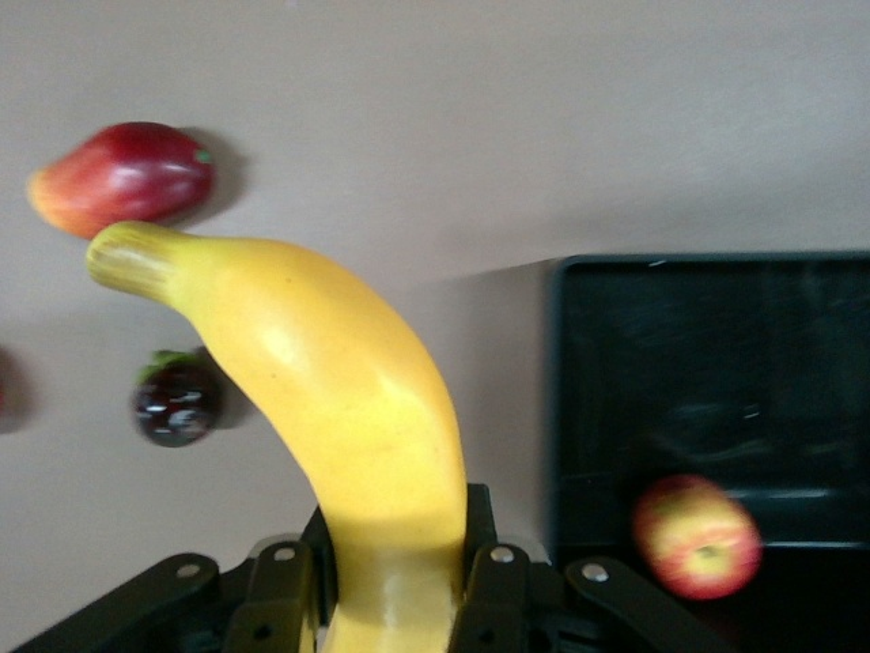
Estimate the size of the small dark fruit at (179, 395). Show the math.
Actual size ≈ 6.6 cm
Opposite edges: (178, 351), (181, 446)
Apparent size = √((181 - 178)² + (446 - 351)²) = 95 px
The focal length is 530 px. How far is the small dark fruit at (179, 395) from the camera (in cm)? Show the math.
Depth = focal length · actual size / apparent size = 530 · 6.6 / 95 = 36.8 cm
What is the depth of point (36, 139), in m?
0.37
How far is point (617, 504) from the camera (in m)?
0.40
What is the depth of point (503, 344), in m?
0.38
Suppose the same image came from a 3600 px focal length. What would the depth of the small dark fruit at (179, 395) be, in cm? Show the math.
Depth = focal length · actual size / apparent size = 3600 · 6.6 / 95 = 250.1 cm
